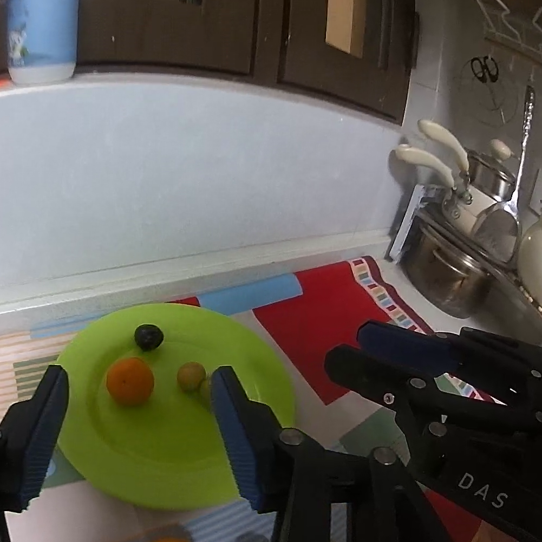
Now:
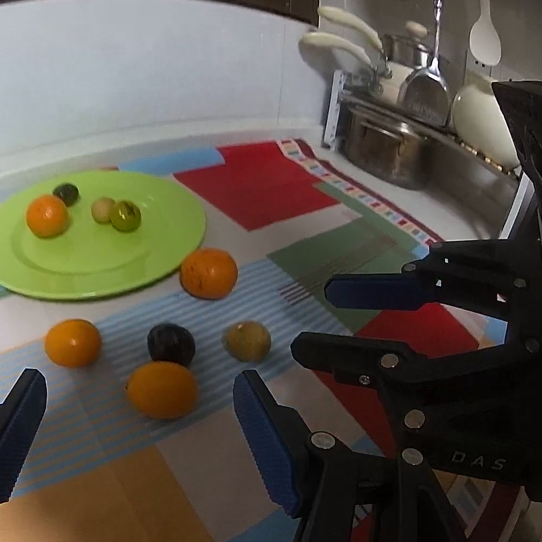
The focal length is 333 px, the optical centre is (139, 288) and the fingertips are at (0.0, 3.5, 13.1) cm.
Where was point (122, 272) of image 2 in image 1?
[213, 473]
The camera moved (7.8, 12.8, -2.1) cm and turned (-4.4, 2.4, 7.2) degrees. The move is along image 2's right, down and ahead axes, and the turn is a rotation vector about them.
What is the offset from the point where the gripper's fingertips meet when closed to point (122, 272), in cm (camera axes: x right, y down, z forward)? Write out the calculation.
Same point in image 1: (213, 473)
Lens distortion: too large to triangulate
Depth ≈ 25.7 cm
Right of the camera = (x − centre x) × depth ÷ focal length = (122 − 139) × 25.7 ÷ 333 = -1.3 cm
Down from the camera = (y − centre y) × depth ÷ focal length = (272 − 288) × 25.7 ÷ 333 = -1.2 cm
From the fingertips = (right, down, depth) − fingertips = (-1.3, -1.2, 25.7) − (0.0, 3.5, 13.1) = (-1.3, -4.7, 12.6) cm
Between the fingers? no
